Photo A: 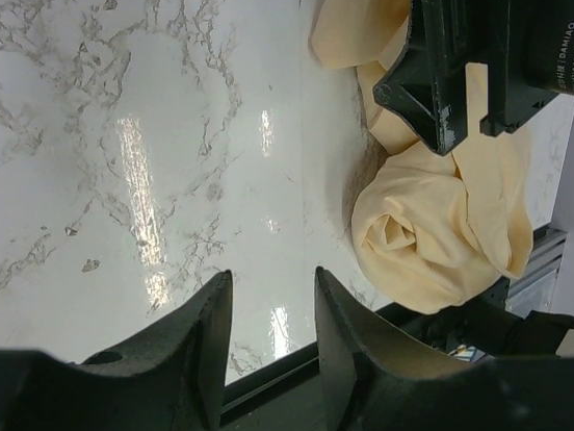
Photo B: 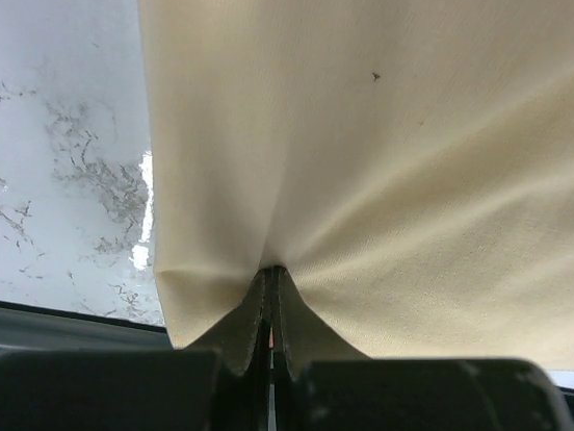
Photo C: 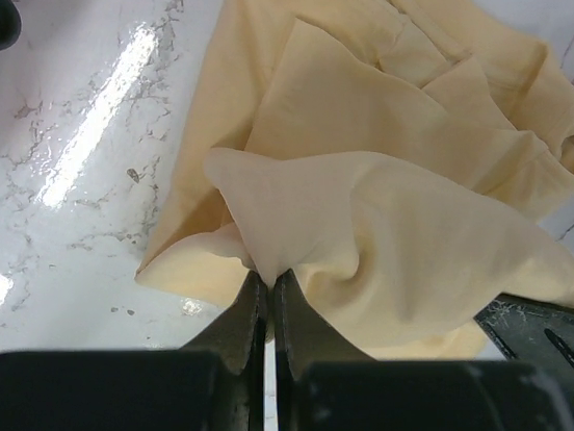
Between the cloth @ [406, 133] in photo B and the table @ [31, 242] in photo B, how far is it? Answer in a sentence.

In the real scene, the table @ [31, 242] in photo B and the cloth @ [406, 133] in photo B are separated by 12.9 cm, point to point.

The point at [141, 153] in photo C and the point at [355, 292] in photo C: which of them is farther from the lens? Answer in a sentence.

Between the point at [141, 153] in photo C and the point at [355, 292] in photo C, the one lying at greater depth is the point at [141, 153] in photo C.

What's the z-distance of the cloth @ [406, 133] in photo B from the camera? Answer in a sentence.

The depth of the cloth @ [406, 133] in photo B is 10.5 cm.

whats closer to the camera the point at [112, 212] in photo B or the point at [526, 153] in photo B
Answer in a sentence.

Comparing the point at [112, 212] in photo B and the point at [526, 153] in photo B, the smaller distance from the camera belongs to the point at [526, 153] in photo B.

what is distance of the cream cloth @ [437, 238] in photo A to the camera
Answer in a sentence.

From the lens, the cream cloth @ [437, 238] in photo A is about 36.1 cm away.

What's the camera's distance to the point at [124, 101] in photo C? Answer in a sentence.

From where the picture was taken, the point at [124, 101] in photo C is about 24.9 cm away.

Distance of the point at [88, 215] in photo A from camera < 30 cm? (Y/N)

Y

